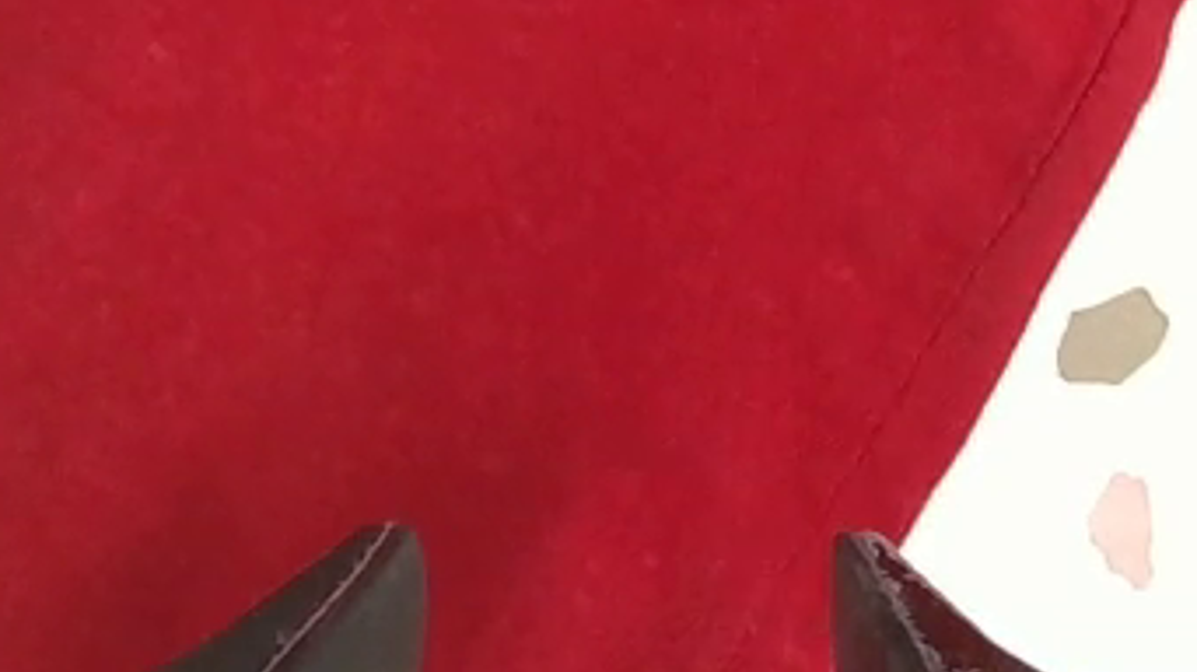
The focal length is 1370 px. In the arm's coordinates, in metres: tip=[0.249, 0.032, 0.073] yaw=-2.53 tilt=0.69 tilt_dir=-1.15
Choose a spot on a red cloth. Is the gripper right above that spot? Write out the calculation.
Red cloth: pixel (267, 15)
Where the gripper would land: (573, 419)
Offset right in the picture ≈ -0.044 m
Offset up in the picture ≈ 0.060 m
Picture right, in the arm's axes = (cos(yaw), sin(yaw)) = (cos(-2.53), sin(-2.53)) = (-0.819, -0.574)
Picture up, in the arm's axes = (-sin(yaw), cos(yaw)) = (0.574, -0.819)
Move = offset right * picture right + offset up * picture up = -0.044 * (-0.819, -0.574) + 0.060 * (0.574, -0.819) = (0.070, -0.024) m
Target = tip + move = (0.249, 0.032) + (0.070, -0.024) = (0.319, 0.008) m
Length of the move = sqrt(0.070^2 + (-0.024)^2) = 0.074 m
Lined up (within 0.02 m)? 0.074 >= 0.02, so no
